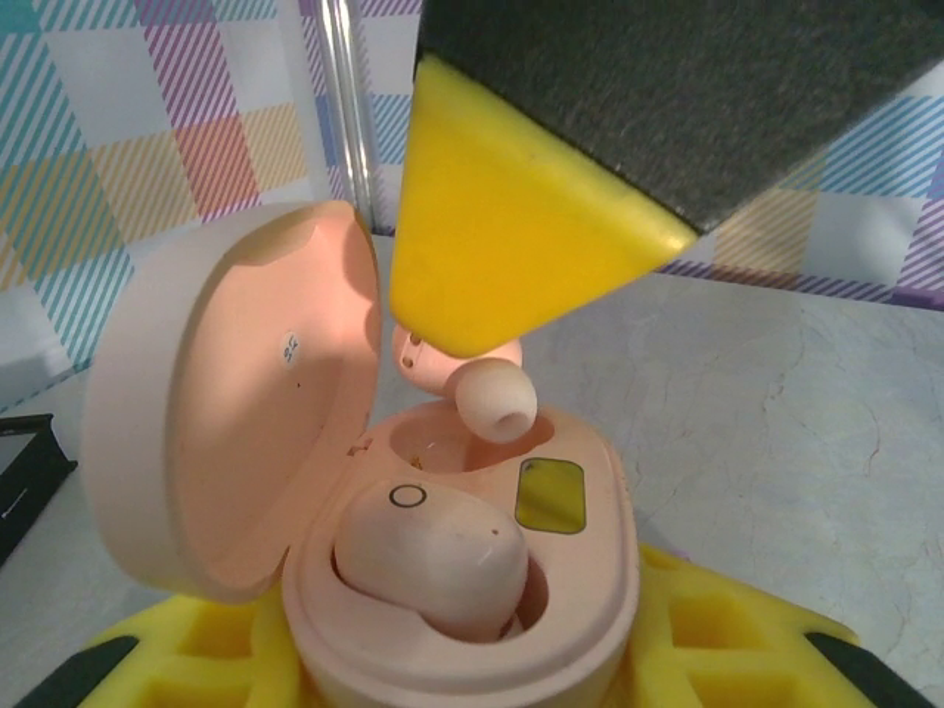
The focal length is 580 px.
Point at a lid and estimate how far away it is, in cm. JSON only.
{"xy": [233, 372], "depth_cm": 6.7}
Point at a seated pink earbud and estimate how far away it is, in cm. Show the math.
Location: (431, 549)
Endpoints: (347, 509), (521, 596)
Apparent span = √((521 - 347)² + (596 - 509)²) = 195 px
Real span ≈ 2.0 cm
Distance = focal length · real span / apparent span = 580 · 2.0 / 195 = 5.9 cm
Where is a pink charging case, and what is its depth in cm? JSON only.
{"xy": [227, 449], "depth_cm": 6.4}
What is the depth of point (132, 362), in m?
0.04
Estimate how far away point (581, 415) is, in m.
0.40
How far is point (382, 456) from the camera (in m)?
0.08
